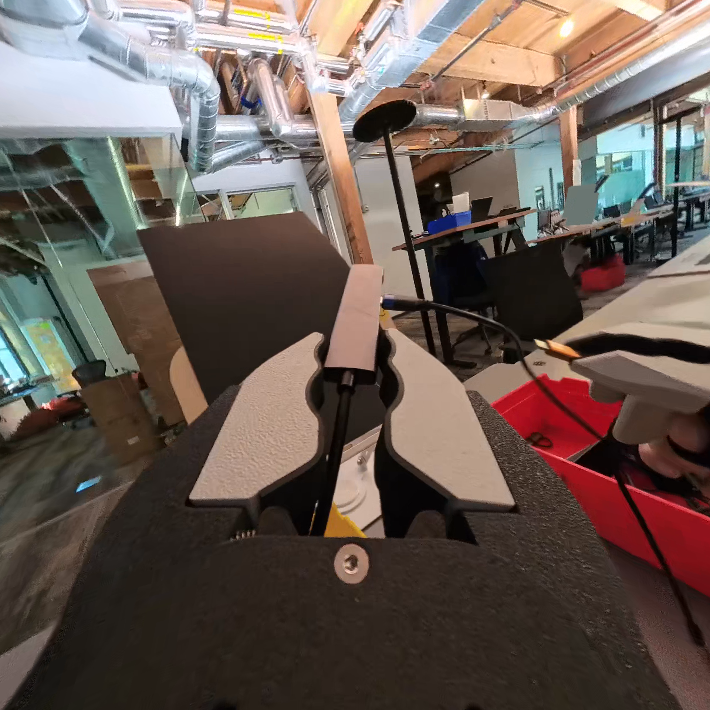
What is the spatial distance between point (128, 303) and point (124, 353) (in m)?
2.027

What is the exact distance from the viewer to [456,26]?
2.224m

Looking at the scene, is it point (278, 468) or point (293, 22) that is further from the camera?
point (293, 22)

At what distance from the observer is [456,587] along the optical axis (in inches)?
1.84

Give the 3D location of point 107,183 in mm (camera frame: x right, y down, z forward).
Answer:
(-2918, -2020, 3511)

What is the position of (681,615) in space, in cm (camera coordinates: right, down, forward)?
(30.2, 24.1, 27.6)

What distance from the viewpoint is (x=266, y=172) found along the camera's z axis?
3802 millimetres

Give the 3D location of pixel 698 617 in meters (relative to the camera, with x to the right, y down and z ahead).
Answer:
(0.313, 0.239, 0.271)

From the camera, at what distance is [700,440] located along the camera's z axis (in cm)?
15.6

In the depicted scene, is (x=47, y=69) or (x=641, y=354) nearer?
(x=641, y=354)

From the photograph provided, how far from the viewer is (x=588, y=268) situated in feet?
14.321

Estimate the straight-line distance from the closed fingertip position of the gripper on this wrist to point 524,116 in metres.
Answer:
6.511

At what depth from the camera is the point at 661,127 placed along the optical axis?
4655 millimetres

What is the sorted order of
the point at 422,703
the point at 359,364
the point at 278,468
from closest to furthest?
the point at 422,703
the point at 278,468
the point at 359,364

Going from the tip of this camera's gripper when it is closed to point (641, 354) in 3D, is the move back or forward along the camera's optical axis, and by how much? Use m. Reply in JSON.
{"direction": "forward", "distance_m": 0.037}

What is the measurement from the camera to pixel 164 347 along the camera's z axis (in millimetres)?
2643

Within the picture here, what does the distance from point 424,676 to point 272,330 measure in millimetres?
428

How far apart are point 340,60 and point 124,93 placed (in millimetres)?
1760

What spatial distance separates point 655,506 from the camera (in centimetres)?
28.3

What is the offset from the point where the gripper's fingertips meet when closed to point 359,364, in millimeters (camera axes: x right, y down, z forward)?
(3, 13, -24)

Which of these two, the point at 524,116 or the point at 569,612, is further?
the point at 524,116

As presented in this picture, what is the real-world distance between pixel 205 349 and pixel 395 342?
1.144 ft

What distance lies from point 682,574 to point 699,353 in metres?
0.276

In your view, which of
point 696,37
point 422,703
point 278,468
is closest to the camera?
point 422,703

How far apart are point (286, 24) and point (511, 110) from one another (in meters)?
3.868

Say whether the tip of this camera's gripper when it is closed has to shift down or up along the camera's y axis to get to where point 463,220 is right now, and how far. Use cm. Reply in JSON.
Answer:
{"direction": "up", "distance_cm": 104.4}

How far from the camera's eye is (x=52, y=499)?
244.2 centimetres
